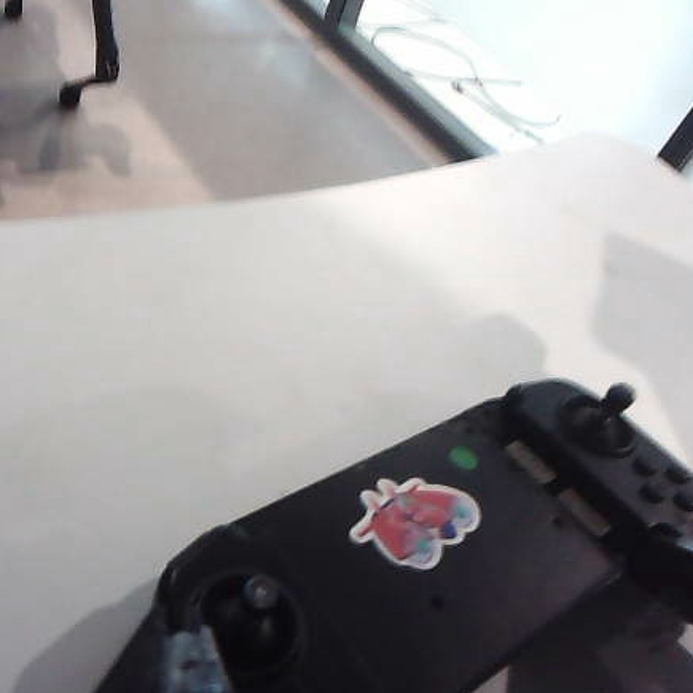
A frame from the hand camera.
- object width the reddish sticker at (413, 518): 3.5 cm
